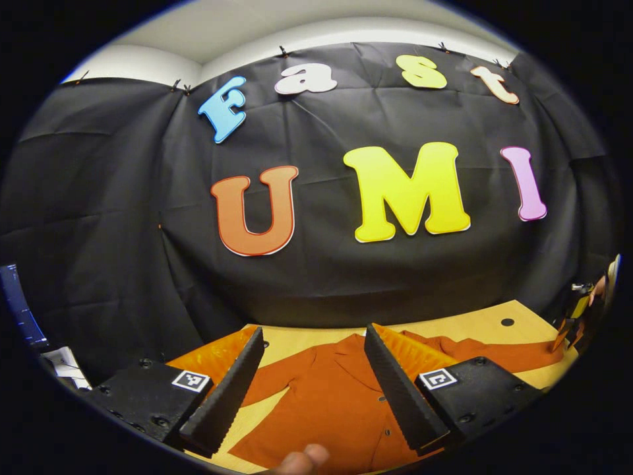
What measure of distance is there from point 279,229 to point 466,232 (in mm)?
558

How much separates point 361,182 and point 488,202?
0.396 metres

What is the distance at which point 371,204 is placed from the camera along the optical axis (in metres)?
0.560

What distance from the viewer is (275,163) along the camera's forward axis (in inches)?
24.22

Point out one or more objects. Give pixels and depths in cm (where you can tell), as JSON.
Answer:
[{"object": "black cloth wall", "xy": [113, 198]}, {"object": "orange ribbed knit cloth garment", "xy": [331, 402], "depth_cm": 31.1}]

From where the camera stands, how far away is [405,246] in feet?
1.795

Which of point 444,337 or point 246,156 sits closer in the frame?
point 444,337

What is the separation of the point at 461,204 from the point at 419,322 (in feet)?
1.458

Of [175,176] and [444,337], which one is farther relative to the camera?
[175,176]

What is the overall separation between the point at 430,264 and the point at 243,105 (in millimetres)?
899

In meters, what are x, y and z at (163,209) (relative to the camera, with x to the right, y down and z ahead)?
(-0.585, -0.126, 0.651)

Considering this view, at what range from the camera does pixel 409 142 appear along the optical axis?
0.529 m

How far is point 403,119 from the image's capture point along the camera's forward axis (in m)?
0.528

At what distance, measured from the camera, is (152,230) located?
625 mm

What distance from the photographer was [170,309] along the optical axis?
2.114 ft

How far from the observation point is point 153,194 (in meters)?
0.625

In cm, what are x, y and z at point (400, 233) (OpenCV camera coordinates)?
(23.2, -1.2, 54.9)

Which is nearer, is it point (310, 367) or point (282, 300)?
point (310, 367)
